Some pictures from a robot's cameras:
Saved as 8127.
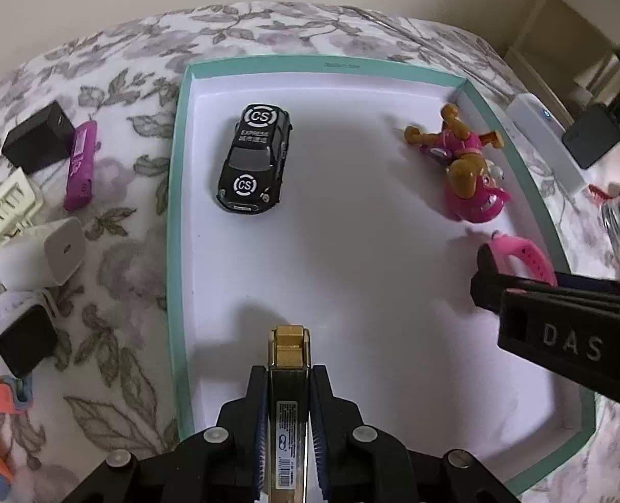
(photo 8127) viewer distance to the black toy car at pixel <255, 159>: 0.16 m
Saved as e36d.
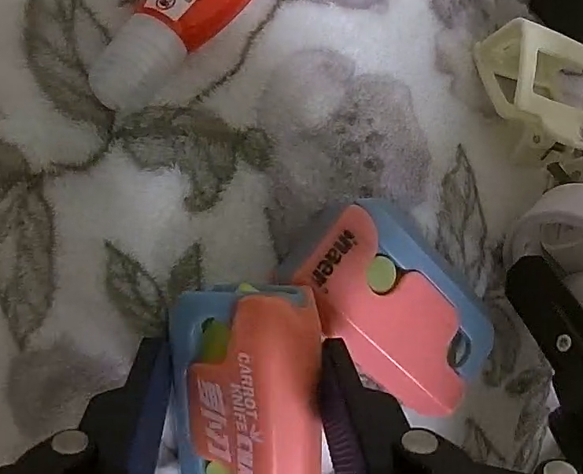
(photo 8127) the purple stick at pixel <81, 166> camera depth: 0.16 m
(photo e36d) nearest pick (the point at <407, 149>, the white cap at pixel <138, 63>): the white cap at pixel <138, 63>
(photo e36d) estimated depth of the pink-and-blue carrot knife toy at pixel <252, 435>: 0.10 m
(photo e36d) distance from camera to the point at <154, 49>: 0.12 m
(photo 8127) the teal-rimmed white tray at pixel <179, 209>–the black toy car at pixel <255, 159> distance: 0.05 m
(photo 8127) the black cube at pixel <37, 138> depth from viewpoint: 0.15 m
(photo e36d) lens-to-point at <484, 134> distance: 0.17 m
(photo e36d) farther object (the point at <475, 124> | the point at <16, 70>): the point at <475, 124>
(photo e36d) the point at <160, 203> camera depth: 0.13 m
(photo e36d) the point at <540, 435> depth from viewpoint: 0.18 m
